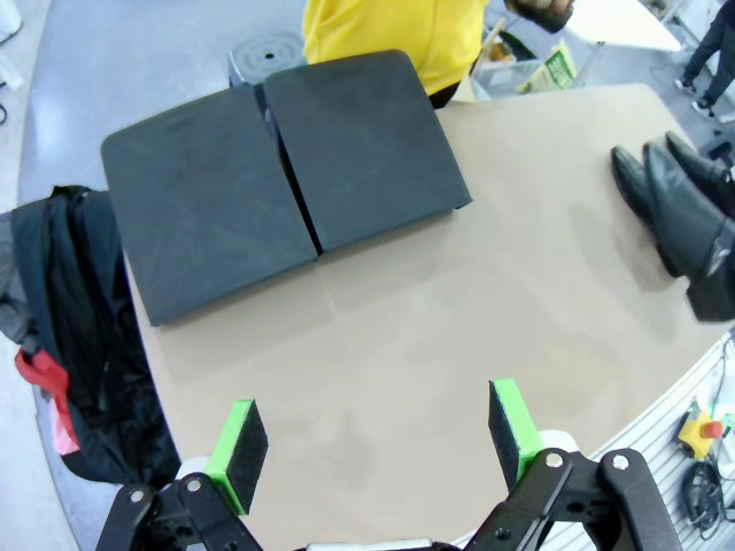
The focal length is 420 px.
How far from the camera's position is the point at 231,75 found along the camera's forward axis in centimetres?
131.3

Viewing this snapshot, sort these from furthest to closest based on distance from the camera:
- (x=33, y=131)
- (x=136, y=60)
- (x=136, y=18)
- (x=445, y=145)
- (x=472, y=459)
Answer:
(x=136, y=18), (x=136, y=60), (x=33, y=131), (x=445, y=145), (x=472, y=459)

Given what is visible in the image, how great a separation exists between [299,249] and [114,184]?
25.0 cm

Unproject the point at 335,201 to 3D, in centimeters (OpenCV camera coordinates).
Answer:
(-4.4, -9.8, 50.0)

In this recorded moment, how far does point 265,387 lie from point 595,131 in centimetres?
75.2

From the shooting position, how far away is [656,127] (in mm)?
763

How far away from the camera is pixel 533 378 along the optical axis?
0.534m

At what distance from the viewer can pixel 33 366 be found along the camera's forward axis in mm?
719

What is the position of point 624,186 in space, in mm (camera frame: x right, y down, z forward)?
(461, -175, 654)

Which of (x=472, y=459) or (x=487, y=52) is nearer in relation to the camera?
(x=472, y=459)

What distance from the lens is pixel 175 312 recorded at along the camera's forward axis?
44.2cm

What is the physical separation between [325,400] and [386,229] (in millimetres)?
222

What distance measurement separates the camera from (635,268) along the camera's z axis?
619 mm

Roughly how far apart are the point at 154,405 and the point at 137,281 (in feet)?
1.780

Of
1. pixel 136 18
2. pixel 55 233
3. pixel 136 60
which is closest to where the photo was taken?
pixel 55 233

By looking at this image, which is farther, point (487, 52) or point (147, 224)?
point (487, 52)

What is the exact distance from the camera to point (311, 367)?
1.647ft

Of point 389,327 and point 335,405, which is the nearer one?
point 335,405

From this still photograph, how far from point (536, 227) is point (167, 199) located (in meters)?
0.527

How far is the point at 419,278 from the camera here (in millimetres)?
560

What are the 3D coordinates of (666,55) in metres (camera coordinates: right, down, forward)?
(2.556, -1.966, 2.578)

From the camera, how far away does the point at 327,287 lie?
21.23 inches

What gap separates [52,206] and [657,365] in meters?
1.155
